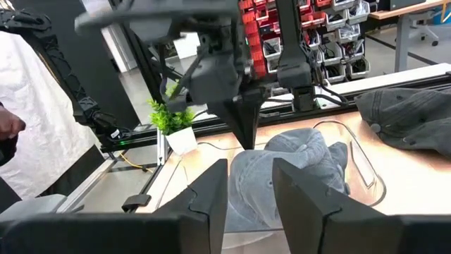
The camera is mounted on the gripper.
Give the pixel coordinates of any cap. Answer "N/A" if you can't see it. (x=255, y=178)
